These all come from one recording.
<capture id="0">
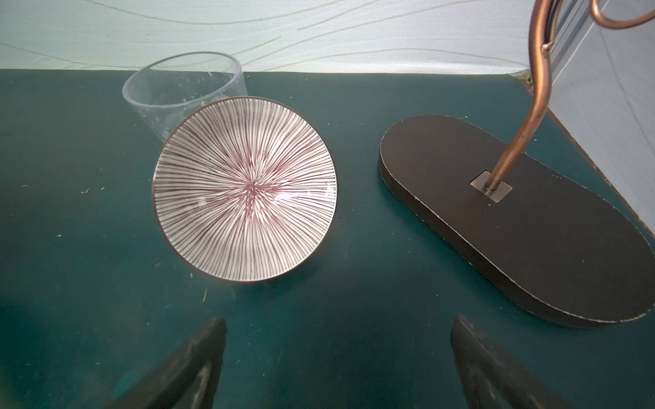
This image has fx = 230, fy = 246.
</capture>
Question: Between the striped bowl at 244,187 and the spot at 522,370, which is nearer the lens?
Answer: The spot at 522,370.

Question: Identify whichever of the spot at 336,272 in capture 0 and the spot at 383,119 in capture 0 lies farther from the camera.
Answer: The spot at 383,119 in capture 0.

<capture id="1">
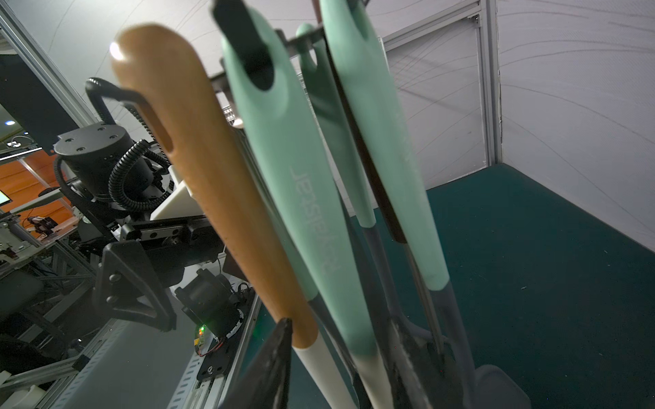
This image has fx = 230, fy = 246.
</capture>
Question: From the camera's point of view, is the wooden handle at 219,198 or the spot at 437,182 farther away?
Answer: The spot at 437,182.

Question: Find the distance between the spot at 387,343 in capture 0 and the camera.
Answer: 14.6 cm.

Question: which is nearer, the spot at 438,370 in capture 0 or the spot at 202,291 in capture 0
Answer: The spot at 438,370 in capture 0.

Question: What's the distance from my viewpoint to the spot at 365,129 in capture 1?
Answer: 7.2 cm.

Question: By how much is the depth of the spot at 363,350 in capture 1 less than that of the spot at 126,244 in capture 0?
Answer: 10.5 cm.

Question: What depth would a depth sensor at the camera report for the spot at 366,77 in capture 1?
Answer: 6.6 cm.

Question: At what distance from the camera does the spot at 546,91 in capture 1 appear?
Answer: 46.8 cm.

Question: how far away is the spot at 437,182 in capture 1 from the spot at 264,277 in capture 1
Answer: 71.3 cm.

